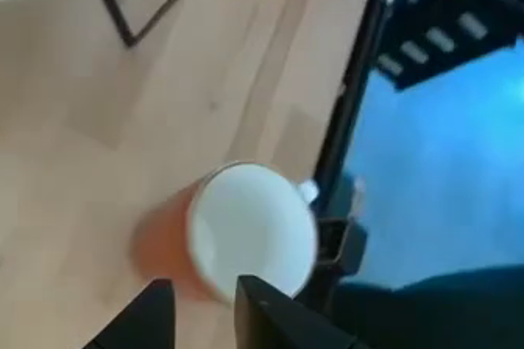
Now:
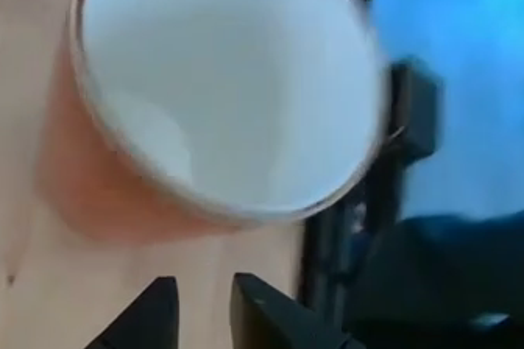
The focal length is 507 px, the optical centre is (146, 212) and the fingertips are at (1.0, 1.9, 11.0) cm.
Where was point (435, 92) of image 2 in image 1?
[366, 237]
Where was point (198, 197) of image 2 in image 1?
[218, 288]
